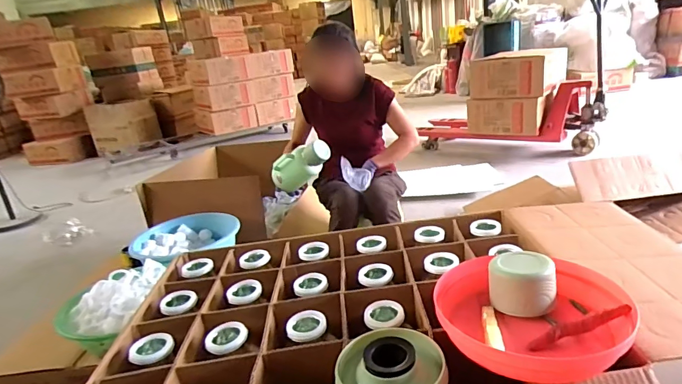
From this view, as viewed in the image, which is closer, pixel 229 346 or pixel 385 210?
pixel 229 346

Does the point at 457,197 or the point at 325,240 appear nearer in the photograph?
the point at 325,240

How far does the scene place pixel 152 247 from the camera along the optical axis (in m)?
1.29

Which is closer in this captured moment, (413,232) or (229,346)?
(229,346)

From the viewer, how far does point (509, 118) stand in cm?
268.0

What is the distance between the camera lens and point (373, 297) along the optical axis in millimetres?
653

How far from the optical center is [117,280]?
1.04m

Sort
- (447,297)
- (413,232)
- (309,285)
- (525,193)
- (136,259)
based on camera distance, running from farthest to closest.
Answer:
(525,193)
(136,259)
(413,232)
(309,285)
(447,297)

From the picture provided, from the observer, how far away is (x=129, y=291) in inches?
41.12

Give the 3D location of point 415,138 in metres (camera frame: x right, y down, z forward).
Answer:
(0.293, -0.210, 1.661)

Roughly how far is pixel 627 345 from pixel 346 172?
1.13 meters

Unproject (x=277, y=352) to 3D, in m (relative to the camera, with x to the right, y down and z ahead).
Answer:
(-0.084, 0.215, 0.569)

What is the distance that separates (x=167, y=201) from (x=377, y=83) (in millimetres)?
859

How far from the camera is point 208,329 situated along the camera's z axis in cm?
61.9

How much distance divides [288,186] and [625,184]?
4.876 ft

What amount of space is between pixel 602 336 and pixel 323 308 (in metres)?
0.36

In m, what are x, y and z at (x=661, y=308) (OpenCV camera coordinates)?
(0.409, 0.149, 0.526)

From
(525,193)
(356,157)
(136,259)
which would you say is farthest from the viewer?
(525,193)

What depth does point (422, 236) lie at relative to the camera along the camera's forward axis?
0.79 m

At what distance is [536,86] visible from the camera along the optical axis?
2550 mm

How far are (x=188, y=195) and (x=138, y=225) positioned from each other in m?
0.90

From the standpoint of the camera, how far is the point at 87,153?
8.239 ft

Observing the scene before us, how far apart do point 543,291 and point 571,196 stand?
1478mm
